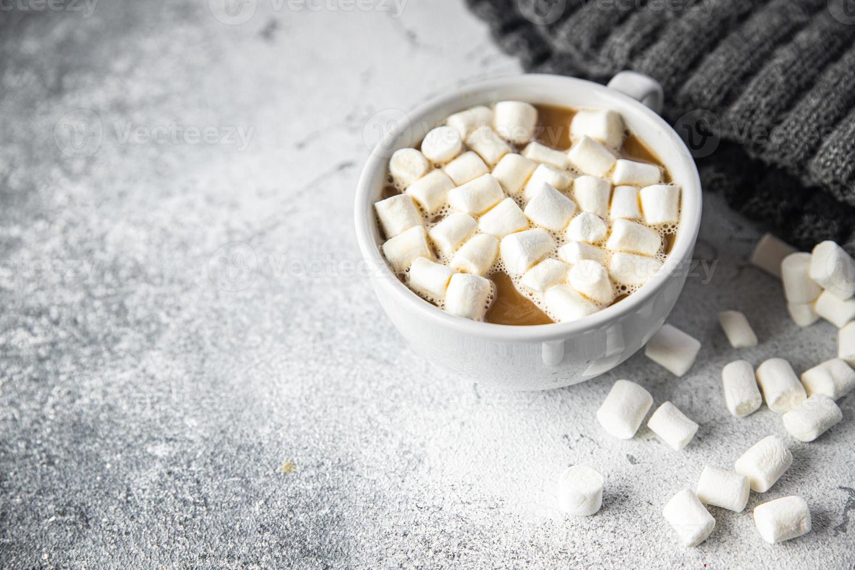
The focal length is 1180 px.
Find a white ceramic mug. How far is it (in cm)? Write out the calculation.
Position in the image: (542, 341)
Edges: (458, 369), (647, 77)
Size in the image = sqrt((647 - 458)^2 + (369 - 77)^2) = 348 px
Real size: about 10.1 cm
Depth = focal length * real size / size in the image = 1180 * 10.1 / 348 = 34.2 cm
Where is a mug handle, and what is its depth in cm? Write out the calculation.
Position in the image: (638, 89)
Edges: (614, 76), (662, 101)
Size in the image = sqrt((662 - 614)^2 + (101 - 76)^2) = 54 px
Real size: about 1.7 cm
Depth = focal length * real size / size in the image = 1180 * 1.7 / 54 = 37.1 cm
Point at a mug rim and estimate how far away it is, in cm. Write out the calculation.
Position in the image: (523, 330)
Edges: (356, 222), (698, 225)
Size in the image = sqrt((698 - 356)^2 + (225 - 222)^2) = 342 px
Real size: about 9.7 cm
Depth = focal length * real size / size in the image = 1180 * 9.7 / 342 = 33.5 cm
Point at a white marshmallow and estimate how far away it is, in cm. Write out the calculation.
Position in the image: (623, 409)
Edges: (613, 435), (634, 382)
Size in the image = sqrt((634 - 613)^2 + (435 - 382)^2) = 57 px
Real size: about 1.7 cm
Depth = focal length * real size / size in the image = 1180 * 1.7 / 57 = 35.2 cm
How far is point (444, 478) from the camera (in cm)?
36.0
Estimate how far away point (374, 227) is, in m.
0.351
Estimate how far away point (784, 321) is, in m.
0.386
